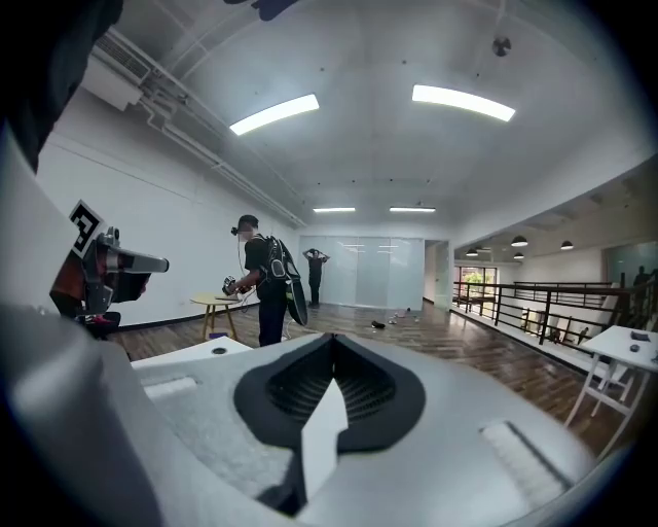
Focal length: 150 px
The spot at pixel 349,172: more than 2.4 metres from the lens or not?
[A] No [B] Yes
B
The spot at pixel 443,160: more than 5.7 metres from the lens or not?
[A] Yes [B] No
B
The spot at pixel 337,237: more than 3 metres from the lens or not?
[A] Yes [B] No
A
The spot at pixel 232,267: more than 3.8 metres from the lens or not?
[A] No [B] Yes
A
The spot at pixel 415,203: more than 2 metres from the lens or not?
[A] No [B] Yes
B
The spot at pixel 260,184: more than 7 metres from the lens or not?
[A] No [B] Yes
A
